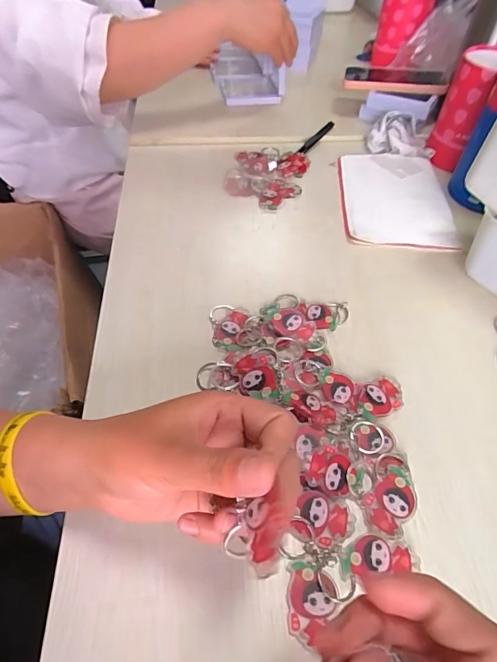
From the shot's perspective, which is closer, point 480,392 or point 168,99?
point 480,392

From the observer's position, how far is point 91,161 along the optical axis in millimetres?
747

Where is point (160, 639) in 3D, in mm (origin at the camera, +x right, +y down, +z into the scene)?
(-50, 174, 224)

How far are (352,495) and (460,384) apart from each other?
14.4 cm

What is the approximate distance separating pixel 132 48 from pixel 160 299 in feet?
1.091

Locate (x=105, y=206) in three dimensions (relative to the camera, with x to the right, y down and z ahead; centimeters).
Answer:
(-27.6, -24.1, 76.8)

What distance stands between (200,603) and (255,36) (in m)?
0.632

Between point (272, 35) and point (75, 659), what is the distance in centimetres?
68.3

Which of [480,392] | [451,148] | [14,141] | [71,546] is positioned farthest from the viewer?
[14,141]

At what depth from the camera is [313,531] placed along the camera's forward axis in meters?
0.254

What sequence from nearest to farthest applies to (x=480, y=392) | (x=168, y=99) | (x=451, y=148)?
(x=480, y=392), (x=451, y=148), (x=168, y=99)

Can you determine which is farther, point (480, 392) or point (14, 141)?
point (14, 141)

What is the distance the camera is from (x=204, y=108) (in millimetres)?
638

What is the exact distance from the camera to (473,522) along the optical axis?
269 mm

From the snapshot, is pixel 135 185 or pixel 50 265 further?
pixel 50 265

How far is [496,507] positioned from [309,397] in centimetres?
14.7

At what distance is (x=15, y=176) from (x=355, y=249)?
0.661m

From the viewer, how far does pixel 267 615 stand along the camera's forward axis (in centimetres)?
23.1

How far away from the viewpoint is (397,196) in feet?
1.606

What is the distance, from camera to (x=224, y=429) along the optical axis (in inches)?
8.35

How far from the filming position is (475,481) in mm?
287

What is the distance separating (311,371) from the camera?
329mm

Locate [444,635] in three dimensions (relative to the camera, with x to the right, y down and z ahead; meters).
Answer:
(0.065, 0.101, 0.132)
